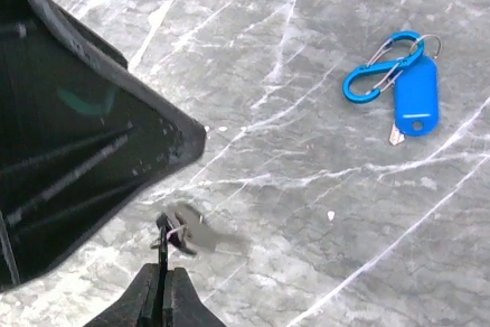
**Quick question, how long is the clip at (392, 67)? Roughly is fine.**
5 cm

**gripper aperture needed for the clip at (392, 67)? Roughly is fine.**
2 cm

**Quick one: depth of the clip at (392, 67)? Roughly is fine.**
25 cm

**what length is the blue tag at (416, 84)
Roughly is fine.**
4 cm

